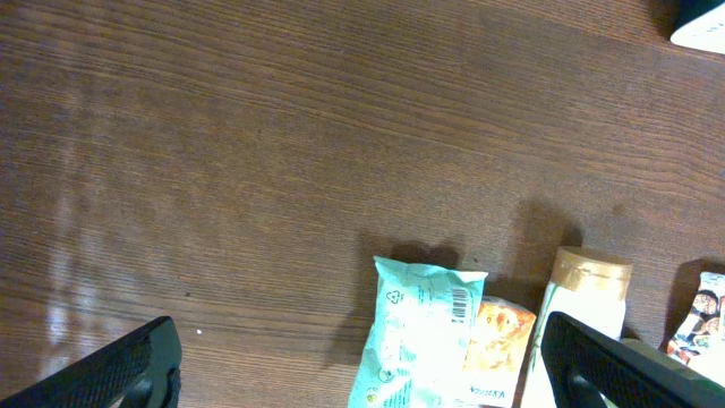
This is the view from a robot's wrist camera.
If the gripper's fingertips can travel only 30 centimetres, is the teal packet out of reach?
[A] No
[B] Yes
[A]

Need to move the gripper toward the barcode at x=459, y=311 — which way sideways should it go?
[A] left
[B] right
[B]

